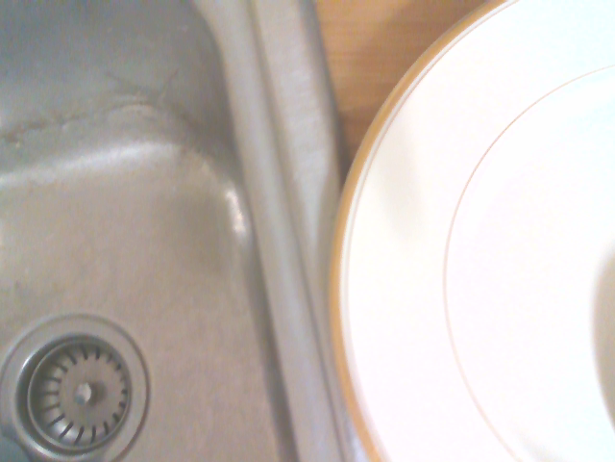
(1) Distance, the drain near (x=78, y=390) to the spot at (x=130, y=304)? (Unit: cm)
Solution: roughly 7.4 cm
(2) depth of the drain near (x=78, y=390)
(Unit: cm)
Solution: roughly 42.4 cm
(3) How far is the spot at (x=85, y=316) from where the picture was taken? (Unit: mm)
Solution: roughly 418 mm
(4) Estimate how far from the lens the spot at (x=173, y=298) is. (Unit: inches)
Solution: roughly 16.3 in
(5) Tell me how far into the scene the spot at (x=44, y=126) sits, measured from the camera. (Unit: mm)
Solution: roughly 407 mm
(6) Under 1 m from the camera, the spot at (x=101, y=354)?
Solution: yes
